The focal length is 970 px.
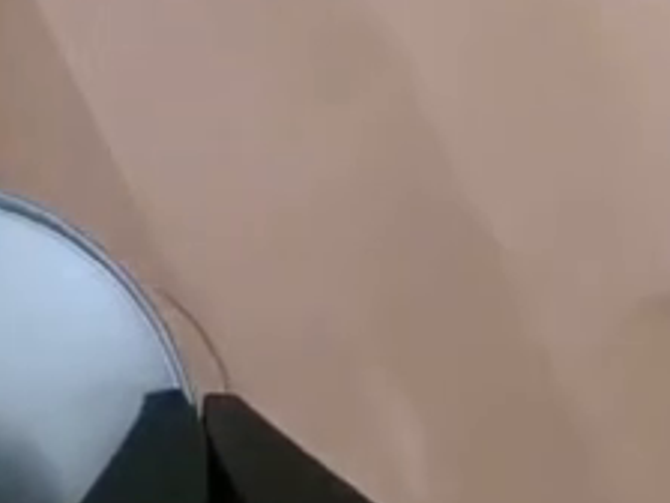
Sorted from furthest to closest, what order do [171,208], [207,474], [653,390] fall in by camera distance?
[653,390] > [171,208] > [207,474]

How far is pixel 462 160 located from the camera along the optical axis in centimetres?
32.6

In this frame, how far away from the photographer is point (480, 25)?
0.33 m

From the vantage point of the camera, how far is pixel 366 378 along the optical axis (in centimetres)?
31.8

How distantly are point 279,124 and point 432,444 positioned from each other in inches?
4.39

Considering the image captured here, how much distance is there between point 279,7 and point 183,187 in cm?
6.5

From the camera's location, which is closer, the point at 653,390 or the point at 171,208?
the point at 171,208

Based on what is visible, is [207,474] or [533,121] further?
[533,121]

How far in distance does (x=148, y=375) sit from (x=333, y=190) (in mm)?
206

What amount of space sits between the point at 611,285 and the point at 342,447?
0.321 feet

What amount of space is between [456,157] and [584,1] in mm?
64

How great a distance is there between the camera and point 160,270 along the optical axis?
1.011ft

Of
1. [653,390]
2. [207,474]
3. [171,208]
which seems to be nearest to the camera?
[207,474]

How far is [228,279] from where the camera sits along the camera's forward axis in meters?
0.31

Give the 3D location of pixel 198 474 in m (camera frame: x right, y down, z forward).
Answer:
(-0.011, 0.019, 0.081)

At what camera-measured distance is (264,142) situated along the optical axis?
31.6 cm

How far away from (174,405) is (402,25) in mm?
245

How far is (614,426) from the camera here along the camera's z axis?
0.33m

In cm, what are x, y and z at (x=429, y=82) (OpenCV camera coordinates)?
(2.8, -5.3, 32.6)

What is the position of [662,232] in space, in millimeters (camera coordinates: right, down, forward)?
(99, -6, 335)

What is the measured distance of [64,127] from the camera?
305mm

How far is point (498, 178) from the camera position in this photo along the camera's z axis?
1.075ft
